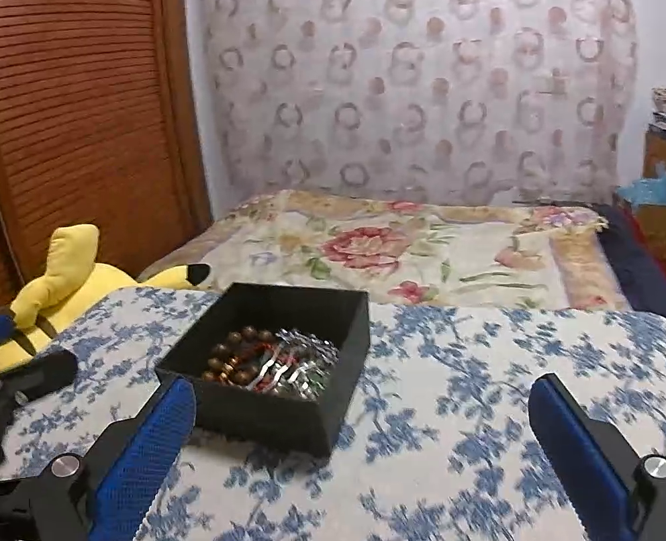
The camera sees point (605, 17) at a depth of 1.4 m.
Taking depth into account, point (242, 313) and point (561, 144) are 2.0 m apart.
Looking through the camera, point (561, 144) is about 1.8 m away.
From where the picture was taken, point (242, 313) is about 0.4 m away.
